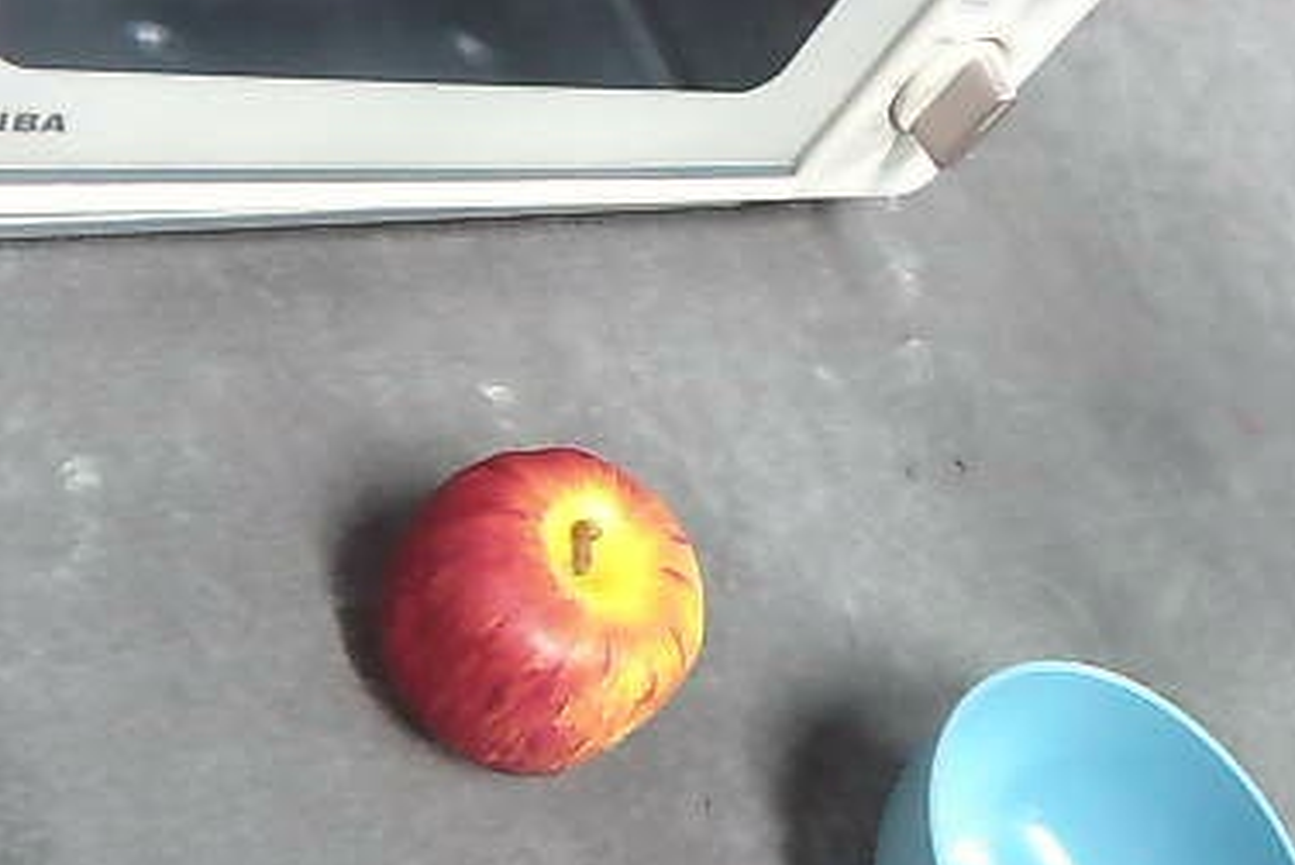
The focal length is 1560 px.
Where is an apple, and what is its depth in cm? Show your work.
Location: (542, 615)
Edge pixels: (422, 726), (654, 494)
Apparent size = √((654 - 422)² + (726 - 494)²) = 328 px
Actual size ≈ 7.7 cm
Distance = focal length × actual size / apparent size = 1560 × 7.7 / 328 = 36.6 cm
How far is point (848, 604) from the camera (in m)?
0.466
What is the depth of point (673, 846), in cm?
39.7
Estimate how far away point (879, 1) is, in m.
0.432
